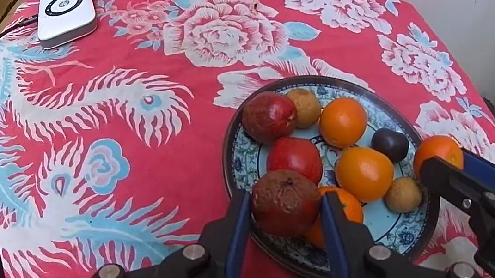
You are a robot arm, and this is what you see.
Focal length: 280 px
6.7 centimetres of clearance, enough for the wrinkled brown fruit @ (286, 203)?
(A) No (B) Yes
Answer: (B) Yes
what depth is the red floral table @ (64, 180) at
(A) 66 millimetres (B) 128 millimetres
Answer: (B) 128 millimetres
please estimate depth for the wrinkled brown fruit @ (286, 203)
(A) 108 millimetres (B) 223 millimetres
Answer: (A) 108 millimetres
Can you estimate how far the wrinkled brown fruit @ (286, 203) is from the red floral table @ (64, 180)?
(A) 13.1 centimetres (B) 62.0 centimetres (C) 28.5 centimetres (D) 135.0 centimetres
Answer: (A) 13.1 centimetres
